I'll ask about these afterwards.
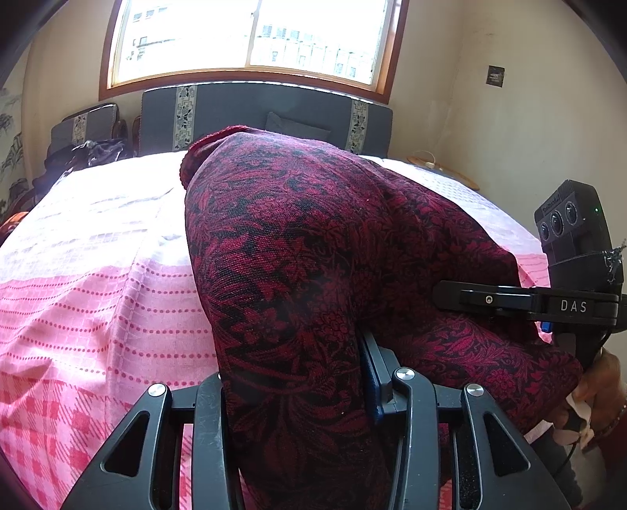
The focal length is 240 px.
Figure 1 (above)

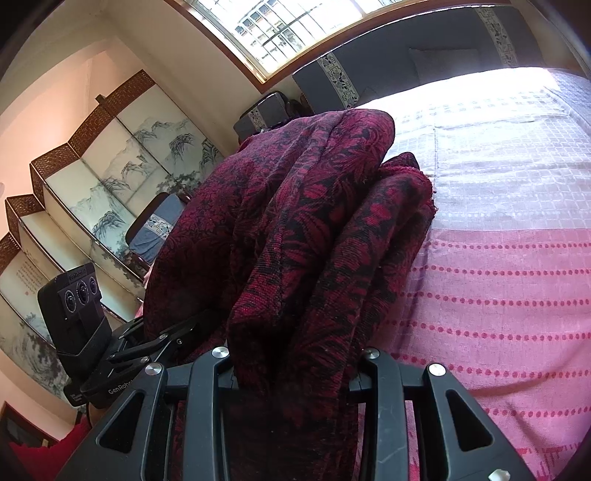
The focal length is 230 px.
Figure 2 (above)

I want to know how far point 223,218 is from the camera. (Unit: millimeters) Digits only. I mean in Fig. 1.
85
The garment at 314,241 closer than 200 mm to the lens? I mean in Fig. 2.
Yes.
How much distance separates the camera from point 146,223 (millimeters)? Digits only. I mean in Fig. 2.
1379
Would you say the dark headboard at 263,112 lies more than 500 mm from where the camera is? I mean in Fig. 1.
Yes.
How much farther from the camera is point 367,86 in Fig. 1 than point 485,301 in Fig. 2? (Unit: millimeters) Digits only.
1322
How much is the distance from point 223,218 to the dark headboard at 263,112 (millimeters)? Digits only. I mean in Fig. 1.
1328
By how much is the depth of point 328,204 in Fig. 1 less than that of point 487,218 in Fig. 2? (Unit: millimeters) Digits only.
29
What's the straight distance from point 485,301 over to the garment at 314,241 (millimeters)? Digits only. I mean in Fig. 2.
104
